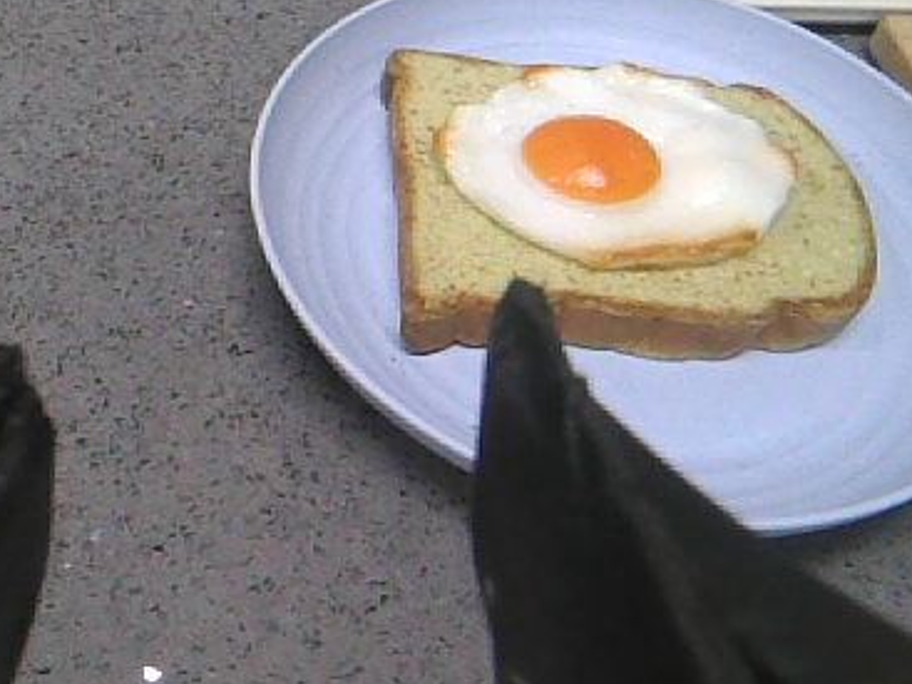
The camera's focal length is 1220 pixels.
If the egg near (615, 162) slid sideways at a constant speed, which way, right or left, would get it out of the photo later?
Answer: left
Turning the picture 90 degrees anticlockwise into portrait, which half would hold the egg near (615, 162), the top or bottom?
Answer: top
